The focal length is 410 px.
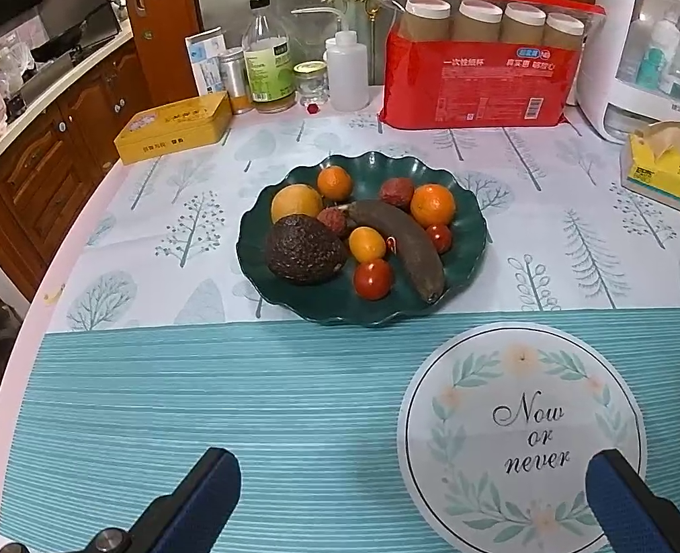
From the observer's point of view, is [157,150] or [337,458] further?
[157,150]

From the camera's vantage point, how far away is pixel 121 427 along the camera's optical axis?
0.999ft

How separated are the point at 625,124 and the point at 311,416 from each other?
0.604 meters

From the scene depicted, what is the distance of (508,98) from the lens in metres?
0.510

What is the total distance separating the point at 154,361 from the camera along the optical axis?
0.345m

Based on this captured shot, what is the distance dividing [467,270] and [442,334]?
0.060 metres

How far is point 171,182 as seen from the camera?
538 millimetres

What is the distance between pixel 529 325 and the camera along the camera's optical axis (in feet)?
1.070

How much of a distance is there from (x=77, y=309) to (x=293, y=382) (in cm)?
28.4

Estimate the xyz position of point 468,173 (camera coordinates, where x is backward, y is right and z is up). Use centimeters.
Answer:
(-47.9, 15.3, 13.0)

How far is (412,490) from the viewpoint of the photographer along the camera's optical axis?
250 mm

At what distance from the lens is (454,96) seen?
1.665ft

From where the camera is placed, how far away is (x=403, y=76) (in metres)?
0.487

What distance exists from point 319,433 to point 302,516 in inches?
2.47

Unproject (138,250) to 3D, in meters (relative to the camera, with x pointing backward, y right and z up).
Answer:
(-0.450, -0.241, 0.037)

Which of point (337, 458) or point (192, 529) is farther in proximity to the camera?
point (337, 458)

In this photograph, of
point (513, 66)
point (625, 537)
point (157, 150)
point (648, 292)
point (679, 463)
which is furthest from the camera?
point (157, 150)

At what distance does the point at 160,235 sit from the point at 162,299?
0.104 meters

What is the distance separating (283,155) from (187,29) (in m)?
0.350

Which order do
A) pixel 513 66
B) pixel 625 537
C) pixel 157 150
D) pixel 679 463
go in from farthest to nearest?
pixel 157 150, pixel 513 66, pixel 679 463, pixel 625 537

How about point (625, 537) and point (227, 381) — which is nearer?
point (625, 537)

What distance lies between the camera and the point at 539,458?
0.821 ft

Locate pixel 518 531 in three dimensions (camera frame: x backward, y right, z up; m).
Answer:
(-0.218, 0.115, -0.169)
